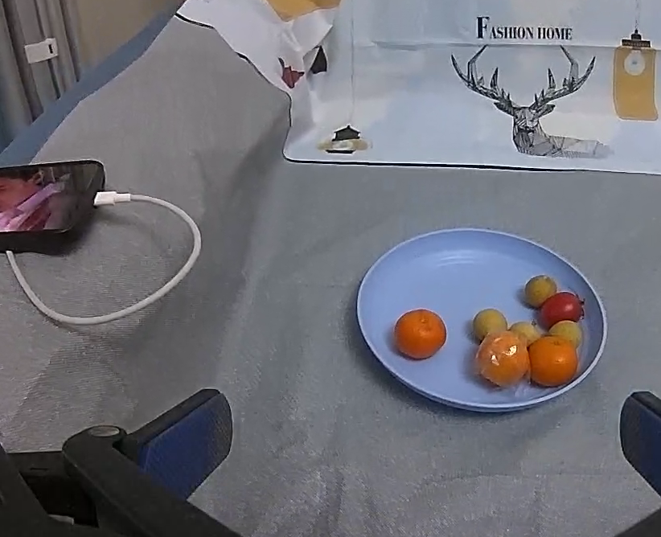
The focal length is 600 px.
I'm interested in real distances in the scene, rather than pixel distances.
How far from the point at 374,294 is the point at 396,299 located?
19mm

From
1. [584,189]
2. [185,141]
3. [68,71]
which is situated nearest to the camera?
[185,141]

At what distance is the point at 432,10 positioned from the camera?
2.274ft

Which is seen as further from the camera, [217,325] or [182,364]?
[217,325]

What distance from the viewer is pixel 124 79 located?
470 millimetres

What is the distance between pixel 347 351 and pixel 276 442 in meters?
0.095

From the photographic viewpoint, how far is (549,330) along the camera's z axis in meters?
0.431

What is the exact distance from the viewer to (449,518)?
33.4 cm

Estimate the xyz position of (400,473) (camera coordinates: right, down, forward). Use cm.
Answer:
(4.2, 13.0, 36.3)

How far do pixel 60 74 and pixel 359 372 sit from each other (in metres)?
0.677

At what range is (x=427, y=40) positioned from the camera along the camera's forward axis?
2.342 ft

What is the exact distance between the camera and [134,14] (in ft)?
3.135

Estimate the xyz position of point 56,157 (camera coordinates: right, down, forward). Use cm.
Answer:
(-19.0, -7.3, 37.5)

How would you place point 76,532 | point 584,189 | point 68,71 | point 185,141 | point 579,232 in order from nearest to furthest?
point 76,532 < point 185,141 < point 579,232 < point 584,189 < point 68,71

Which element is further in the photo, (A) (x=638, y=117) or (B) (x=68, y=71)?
(B) (x=68, y=71)

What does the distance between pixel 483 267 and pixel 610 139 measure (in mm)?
314

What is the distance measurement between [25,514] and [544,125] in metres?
0.733

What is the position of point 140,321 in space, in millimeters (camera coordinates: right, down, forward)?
(-111, 31, 334)

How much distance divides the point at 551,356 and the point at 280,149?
1.177 feet

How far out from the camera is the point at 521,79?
717 millimetres

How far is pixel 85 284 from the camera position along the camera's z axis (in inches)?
12.30

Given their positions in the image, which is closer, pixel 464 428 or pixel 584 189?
pixel 464 428

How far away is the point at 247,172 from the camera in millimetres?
514
